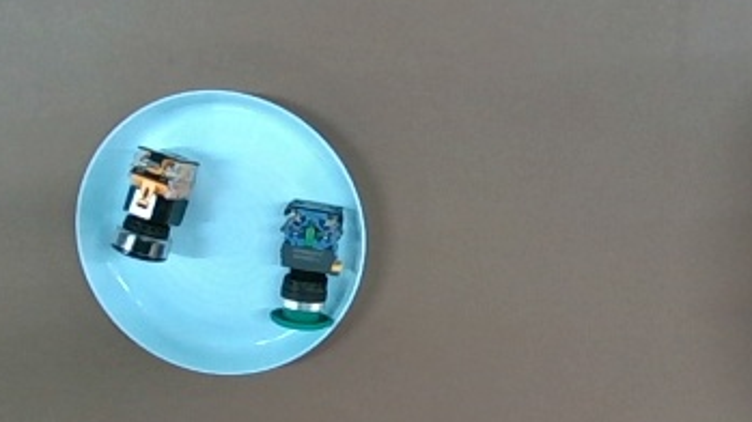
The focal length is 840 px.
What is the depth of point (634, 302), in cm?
54.3
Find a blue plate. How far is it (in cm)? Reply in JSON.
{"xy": [223, 287], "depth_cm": 54.6}
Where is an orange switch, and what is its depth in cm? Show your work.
Location: (158, 207)
Edges: (141, 260), (167, 155)
Size in the image = √((167 − 141)² + (260 − 155)²) = 108 px
True size ≈ 6.5 cm
Depth = focal length × true size / size in the image = 840 × 6.5 / 108 = 50.6 cm
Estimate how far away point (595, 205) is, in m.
0.529
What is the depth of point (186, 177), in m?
0.510
